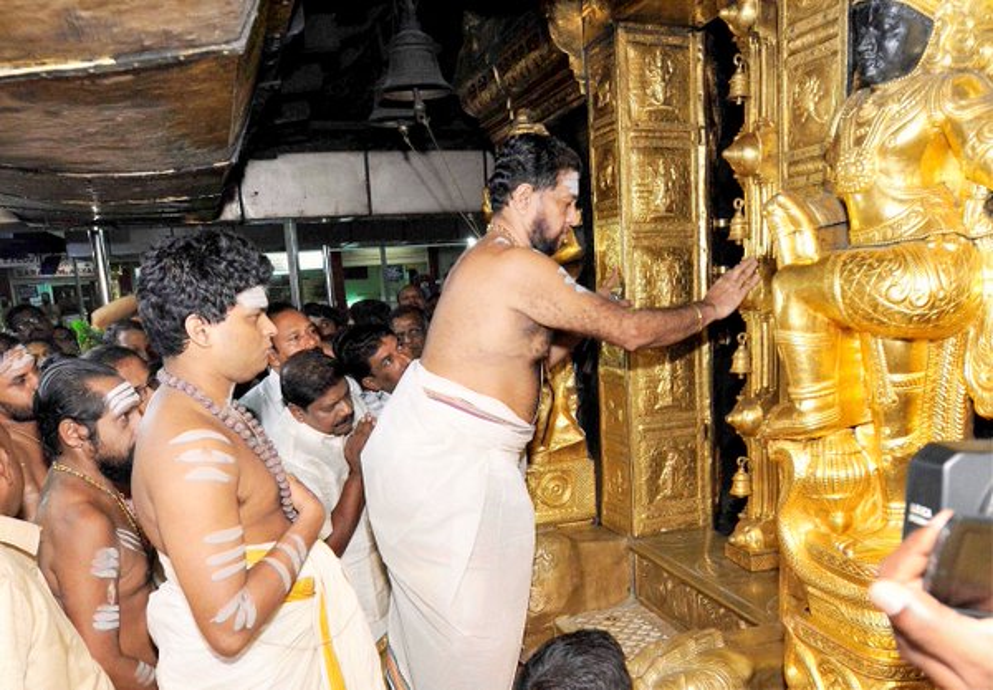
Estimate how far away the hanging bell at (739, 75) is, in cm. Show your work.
Opposite edges: (738, 52), (738, 105)
Actual size ≈ 22.1 cm
Size in pixels = 105 - 52 = 53 px
Focal length ≈ 700 px
Distance from the camera = focal length * actual size / size in pixels = 700 * 22.1 / 53 = 291.9 cm
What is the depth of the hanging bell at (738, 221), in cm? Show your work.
Opposite edges: (740, 197), (738, 245)
Actual size ≈ 20.7 cm
Size in pixels = sqrt((740 - 738)^2 + (245 - 197)^2) = 48 px
Distance from the camera = focal length * actual size / size in pixels = 700 * 20.7 / 48 = 301.9 cm
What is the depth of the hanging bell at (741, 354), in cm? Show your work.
Opposite edges: (746, 332), (739, 377)
Actual size ≈ 20.6 cm
Size in pixels = sqrt((746 - 739)^2 + (377 - 332)^2) = 46 px
Distance from the camera = focal length * actual size / size in pixels = 700 * 20.6 / 46 = 313.5 cm
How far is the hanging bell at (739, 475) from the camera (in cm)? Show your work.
Opposite edges: (745, 457), (738, 499)
Actual size ≈ 19.9 cm
Size in pixels = sqrt((745 - 738)^2 + (499 - 457)^2) = 43 px
Distance from the camera = focal length * actual size / size in pixels = 700 * 19.9 / 43 = 324.0 cm
